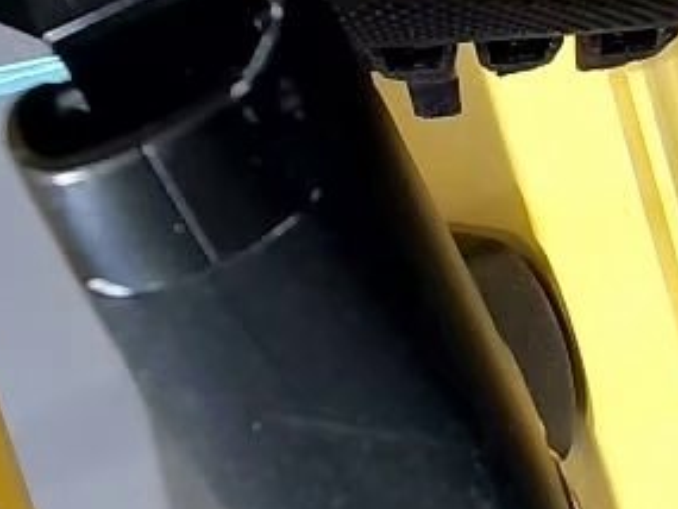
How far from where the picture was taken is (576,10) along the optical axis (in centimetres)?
7.4

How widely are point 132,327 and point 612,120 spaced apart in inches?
9.14

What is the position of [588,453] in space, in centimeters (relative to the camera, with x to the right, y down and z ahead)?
(12.9, 10.3, 36.0)

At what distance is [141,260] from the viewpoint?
0.215 ft

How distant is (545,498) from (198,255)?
0.167ft

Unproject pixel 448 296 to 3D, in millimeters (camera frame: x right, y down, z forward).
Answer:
(12, 4, 74)

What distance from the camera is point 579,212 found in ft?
0.98

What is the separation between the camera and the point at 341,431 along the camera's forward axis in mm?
73

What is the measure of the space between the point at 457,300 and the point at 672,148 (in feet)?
0.66

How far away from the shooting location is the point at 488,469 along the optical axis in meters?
0.08

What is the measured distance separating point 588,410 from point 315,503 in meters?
0.30

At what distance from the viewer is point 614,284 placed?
11.35 inches

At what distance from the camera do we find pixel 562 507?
89mm

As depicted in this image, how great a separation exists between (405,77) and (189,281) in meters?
0.08

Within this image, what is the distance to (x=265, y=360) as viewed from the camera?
70 millimetres

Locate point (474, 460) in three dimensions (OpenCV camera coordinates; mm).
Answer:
(15, 22, 76)

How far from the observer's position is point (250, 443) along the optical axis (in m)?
0.07
